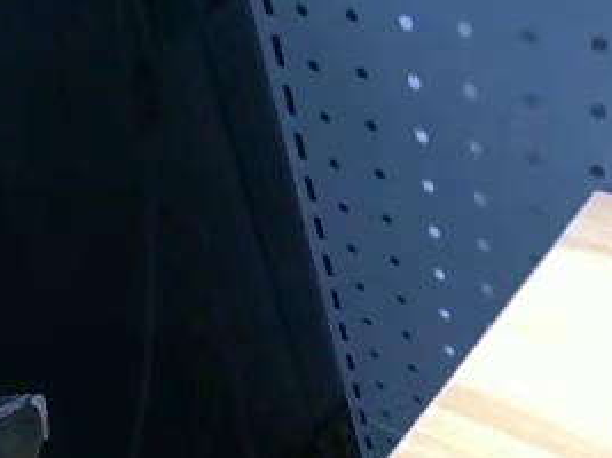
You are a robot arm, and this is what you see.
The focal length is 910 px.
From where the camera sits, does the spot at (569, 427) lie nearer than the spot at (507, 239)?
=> yes
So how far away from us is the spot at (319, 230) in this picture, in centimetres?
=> Maybe 52.7 cm.
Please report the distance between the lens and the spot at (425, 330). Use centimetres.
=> Roughly 52.3 cm.
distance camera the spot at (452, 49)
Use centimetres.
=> It's roughly 37.7 cm from the lens.
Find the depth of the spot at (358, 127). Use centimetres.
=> The camera is 45.1 cm from the spot at (358, 127).
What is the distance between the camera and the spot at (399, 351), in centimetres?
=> Somewhere near 54.4 cm.
